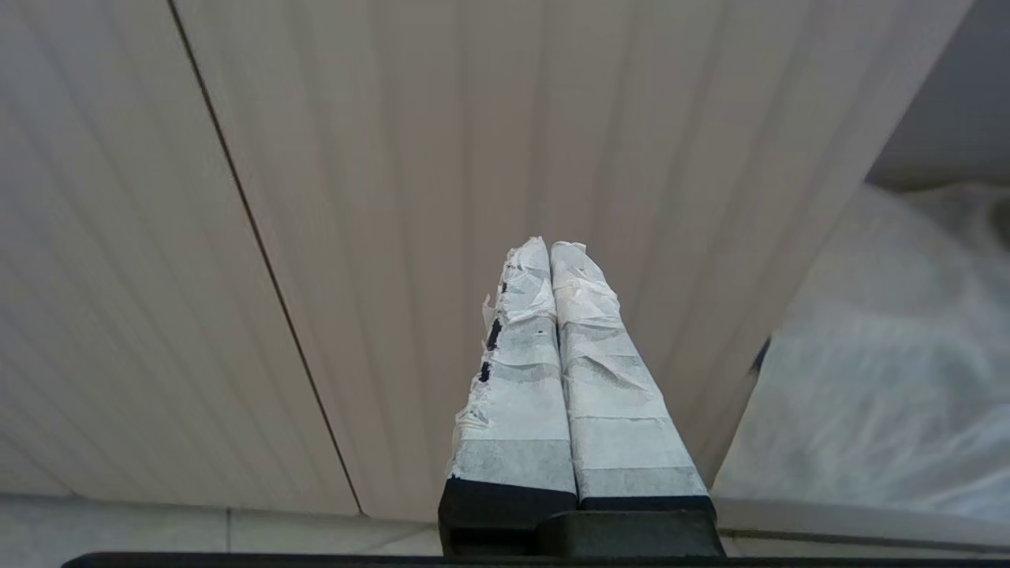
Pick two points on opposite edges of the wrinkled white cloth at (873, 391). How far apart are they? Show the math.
Real size ≈ 38.4 cm
Edge pixels: (861, 505), (896, 195)
Size in pixels = √((896 - 861)² + (505 - 195)²) = 312 px
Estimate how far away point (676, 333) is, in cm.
43.5
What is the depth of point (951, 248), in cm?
55.4
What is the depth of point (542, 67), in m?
0.290
